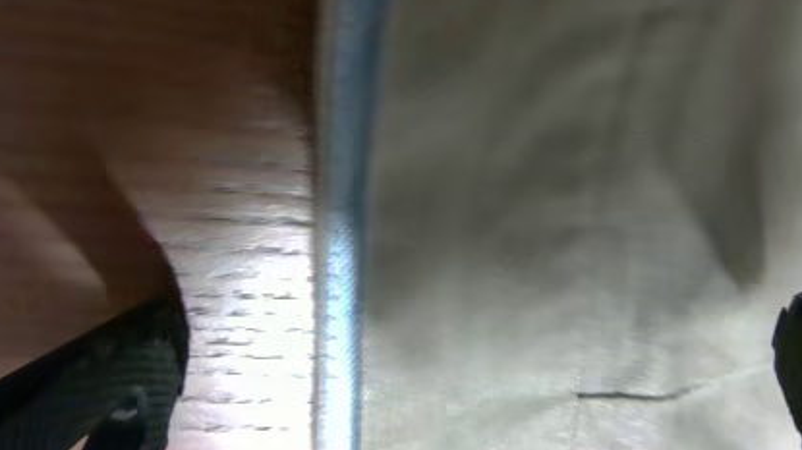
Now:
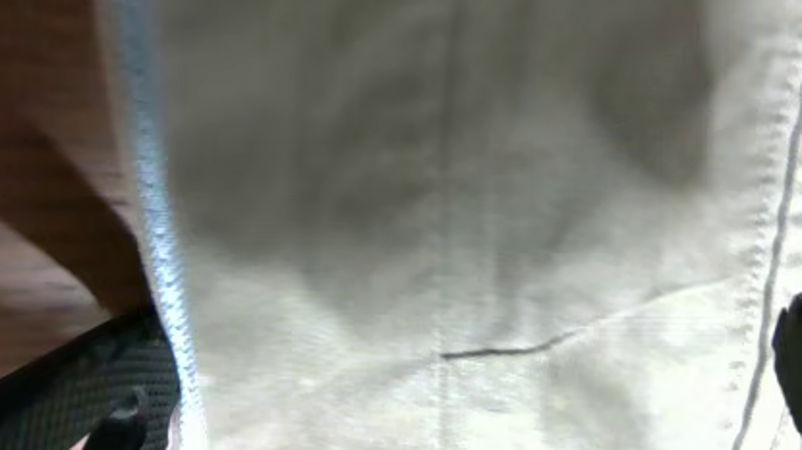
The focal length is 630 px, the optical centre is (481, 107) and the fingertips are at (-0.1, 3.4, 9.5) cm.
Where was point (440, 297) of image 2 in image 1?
[581, 339]
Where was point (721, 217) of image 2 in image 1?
out of view
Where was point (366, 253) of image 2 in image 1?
[521, 292]
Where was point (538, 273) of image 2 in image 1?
[674, 323]
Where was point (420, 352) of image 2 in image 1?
[557, 389]
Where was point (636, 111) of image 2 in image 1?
[771, 173]
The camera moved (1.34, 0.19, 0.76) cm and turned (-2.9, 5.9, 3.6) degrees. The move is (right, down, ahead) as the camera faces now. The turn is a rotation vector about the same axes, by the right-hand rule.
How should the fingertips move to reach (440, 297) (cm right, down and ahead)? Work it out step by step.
In image 1: (581, 339)
Lens distortion: small
Without the rotation = (581, 339) rotated by (2.9, -5.9, -3.6) degrees = (527, 296)
Disparity in x = 527 - 440 = 87 px
Pixels from centre = 527 - 481 = 46 px
Depth = (focal length * move right - pixels from centre * move ahead) / disparity = (630 * 1.34 - 46 * 0.76) / 87 = (844.2 - 34.96) / 87 = 809.24 / 87 = 9.3 cm
Right of the camera = (x - centre x) * depth / focal length = (440 - 481) * 9.3 / 630 = -0.6 cm
Down from the camera = (y - centre y) * depth / focal length = (297 - 107) * 9.3 / 630 = 2.8 cm
From the fingertips = (right, down, depth) - fingertips = (-0.6, 2.8, 9.3) - (-0.1, 3.4, 9.5) = (-0.5, -0.6, -0.2) cm
Would closing now pinch that exact spot? yes
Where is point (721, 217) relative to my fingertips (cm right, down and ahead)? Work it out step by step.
In image 1: out of view, so can't triangulate
Depth by eye ~ 12.0 cm
Right of the camera = (x - centre x) * depth / focal length = (721 - 481) * 12.0 / 630 = 4.6 cm
Down from the camera = (y - centre y) * depth / focal length = (217 - 107) * 12.0 / 630 = 2.1 cm
From the fingertips = (right, down, depth) - fingertips = (4.6, 2.1, 12.0) - (-0.1, 3.4, 9.5) = (4.7, -1.3, 2.5) cm
Would closing now pinch that exact spot? no
